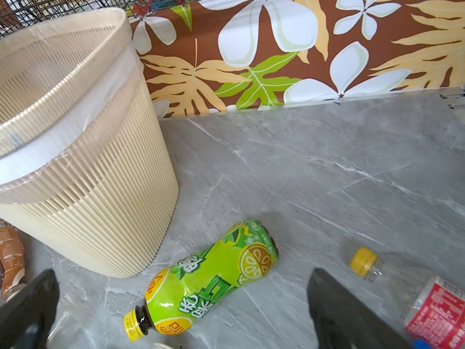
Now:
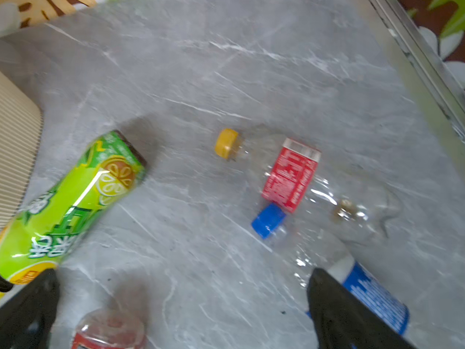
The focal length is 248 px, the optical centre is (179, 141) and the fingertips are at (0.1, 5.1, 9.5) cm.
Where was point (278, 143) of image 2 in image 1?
[423, 277]
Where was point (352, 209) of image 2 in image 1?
out of view
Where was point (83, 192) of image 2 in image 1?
[228, 266]
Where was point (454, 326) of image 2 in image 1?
out of view
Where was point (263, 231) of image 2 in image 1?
out of view
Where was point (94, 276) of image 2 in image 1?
out of view
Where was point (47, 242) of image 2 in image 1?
[194, 301]
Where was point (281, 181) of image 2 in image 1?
[435, 318]
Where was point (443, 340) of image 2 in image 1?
out of view
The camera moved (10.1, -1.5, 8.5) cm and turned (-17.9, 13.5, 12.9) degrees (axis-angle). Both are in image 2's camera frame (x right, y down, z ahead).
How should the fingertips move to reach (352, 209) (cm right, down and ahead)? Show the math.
Same point in image 1: out of view, so can't triangulate
Depth ~ 20.3 cm
Right of the camera ~ 14.2 cm
Down from the camera ~ 5.2 cm
Offset = (right, down, depth) - fingertips = (14.2, 5.2, 20.3) - (0.1, 5.1, 9.5) = (14.1, 0.1, 10.8) cm
Between the fingers? no
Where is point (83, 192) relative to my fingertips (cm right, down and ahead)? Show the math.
Same point in image 1: (228, 266)
Lens distortion: small
Corrected for the turn = (228, 266) rotated by (17.9, -13.5, -12.9) degrees = (183, 172)
Shift in x = 183 - 83 = 100 px
Pixels from centre = 183 - 179 = 4 px
Depth = (focal length * move right - pixels from centre * move ahead) / shift = (248 * 10.1 - 4 * 8.5) / 100 = (2504.8 - 34) / 100 = 2470.8 / 100 = 24.7 cm
Right of the camera ~ -9.6 cm
Down from the camera ~ 4.7 cm
Offset = (right, down, depth) - fingertips = (-9.6, 4.7, 24.7) - (0.1, 5.1, 9.5) = (-9.7, -0.4, 15.2) cm
Between the fingers? no
